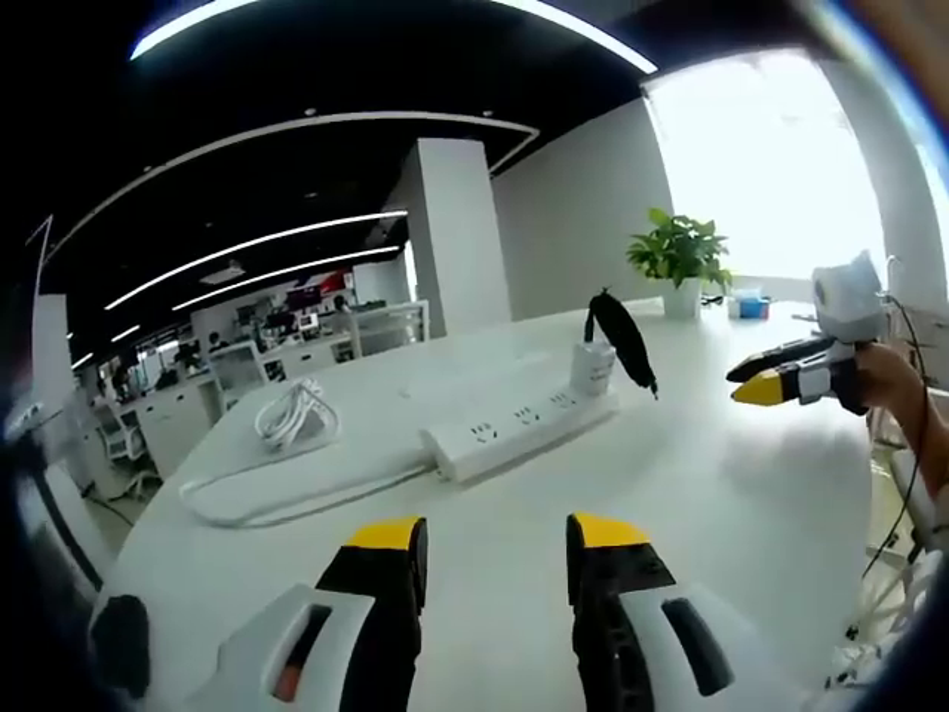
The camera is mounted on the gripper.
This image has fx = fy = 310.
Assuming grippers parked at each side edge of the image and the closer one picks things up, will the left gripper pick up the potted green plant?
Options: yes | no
no
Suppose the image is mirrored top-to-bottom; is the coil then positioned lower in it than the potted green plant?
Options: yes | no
no
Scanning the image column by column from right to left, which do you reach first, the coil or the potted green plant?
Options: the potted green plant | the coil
the potted green plant
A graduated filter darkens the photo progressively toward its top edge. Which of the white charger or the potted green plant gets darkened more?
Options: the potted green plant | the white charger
the potted green plant
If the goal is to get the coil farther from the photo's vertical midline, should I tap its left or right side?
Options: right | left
right
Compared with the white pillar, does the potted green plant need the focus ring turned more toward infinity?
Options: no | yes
no
